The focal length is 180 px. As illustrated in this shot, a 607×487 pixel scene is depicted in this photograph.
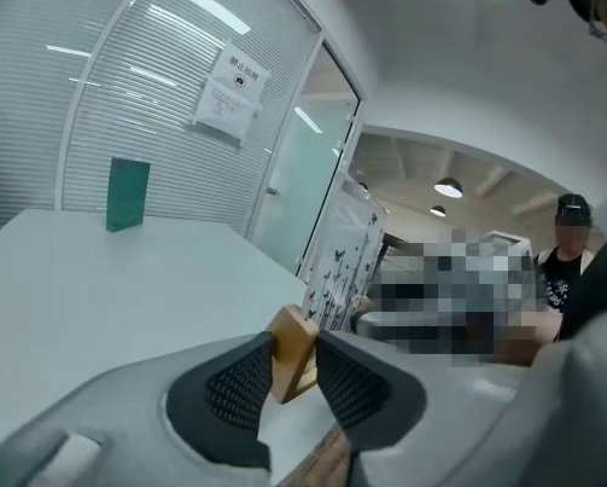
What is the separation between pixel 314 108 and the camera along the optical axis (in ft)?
4.978

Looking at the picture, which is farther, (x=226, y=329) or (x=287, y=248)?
(x=287, y=248)

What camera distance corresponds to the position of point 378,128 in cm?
185.8

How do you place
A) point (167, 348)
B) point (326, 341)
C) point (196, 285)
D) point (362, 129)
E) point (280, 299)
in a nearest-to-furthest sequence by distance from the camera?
point (326, 341) < point (167, 348) < point (196, 285) < point (280, 299) < point (362, 129)

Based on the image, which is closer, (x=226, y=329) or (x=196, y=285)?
(x=226, y=329)

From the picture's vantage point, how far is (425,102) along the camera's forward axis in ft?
4.919

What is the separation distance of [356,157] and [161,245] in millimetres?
5031

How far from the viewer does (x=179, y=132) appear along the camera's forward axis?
2.297ft

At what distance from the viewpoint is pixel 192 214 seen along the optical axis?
0.936 m

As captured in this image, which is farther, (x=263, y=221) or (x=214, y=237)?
(x=263, y=221)

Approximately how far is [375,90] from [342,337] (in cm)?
269.9

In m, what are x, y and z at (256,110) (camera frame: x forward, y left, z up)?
(0.948, 0.283, 0.814)

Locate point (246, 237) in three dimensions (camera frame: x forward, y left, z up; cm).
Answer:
(132.8, 42.5, 4.6)

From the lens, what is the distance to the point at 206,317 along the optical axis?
1.174ft

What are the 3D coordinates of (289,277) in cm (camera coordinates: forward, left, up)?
(69.5, 5.6, -13.1)

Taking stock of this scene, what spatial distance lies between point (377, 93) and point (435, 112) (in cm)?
74.4

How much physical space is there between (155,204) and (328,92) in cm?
181.5

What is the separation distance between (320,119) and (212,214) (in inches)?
56.79

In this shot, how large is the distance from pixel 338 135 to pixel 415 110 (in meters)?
0.928

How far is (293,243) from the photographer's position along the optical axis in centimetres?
223.8

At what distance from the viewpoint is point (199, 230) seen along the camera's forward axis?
31.67 inches

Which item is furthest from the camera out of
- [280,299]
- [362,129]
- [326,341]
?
[362,129]

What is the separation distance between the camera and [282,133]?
1.175 meters
